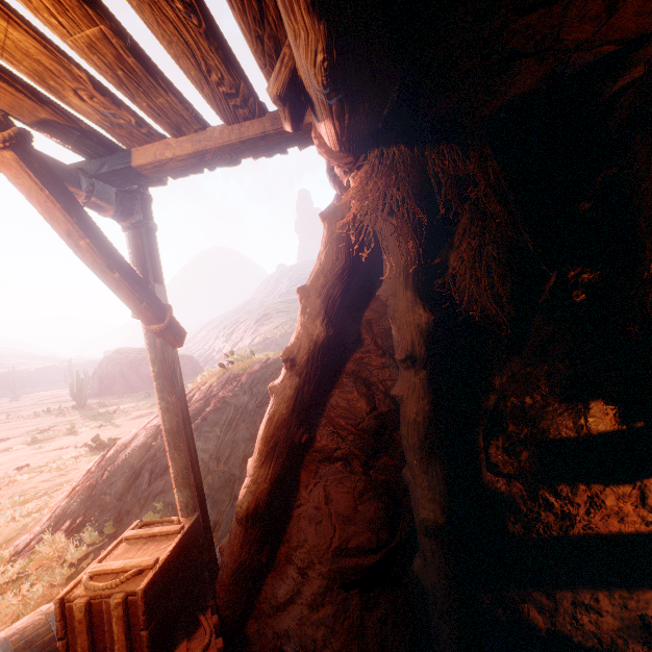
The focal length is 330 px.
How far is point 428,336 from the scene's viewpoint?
8.74 ft

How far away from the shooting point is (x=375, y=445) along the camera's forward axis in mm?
3079

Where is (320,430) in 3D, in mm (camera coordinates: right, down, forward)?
(-54, 1011, 3211)

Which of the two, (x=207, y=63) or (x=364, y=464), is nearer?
(x=207, y=63)

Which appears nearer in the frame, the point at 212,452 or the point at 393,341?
the point at 393,341

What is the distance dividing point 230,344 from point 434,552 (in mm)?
58149

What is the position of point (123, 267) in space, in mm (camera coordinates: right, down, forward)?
(-1729, -501, 2837)

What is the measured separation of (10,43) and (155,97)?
27.9 inches

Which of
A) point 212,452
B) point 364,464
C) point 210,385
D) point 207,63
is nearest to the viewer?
point 207,63

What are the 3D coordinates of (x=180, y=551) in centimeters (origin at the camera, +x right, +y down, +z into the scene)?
(-131, 203, 299)

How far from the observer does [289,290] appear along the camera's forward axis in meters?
73.2

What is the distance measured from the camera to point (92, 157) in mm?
2790

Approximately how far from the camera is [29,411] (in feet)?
92.5

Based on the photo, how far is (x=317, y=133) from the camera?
224cm

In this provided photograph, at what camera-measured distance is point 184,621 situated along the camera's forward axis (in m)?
2.84

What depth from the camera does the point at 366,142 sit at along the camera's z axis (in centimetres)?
210

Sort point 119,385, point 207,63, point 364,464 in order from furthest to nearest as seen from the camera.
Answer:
point 119,385, point 364,464, point 207,63

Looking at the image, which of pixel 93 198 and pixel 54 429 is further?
pixel 54 429

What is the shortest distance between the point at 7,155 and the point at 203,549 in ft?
12.2

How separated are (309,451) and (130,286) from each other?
2.22m

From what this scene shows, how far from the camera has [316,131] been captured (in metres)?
2.24

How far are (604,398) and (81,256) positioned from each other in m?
4.29

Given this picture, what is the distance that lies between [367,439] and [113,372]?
39.4 meters
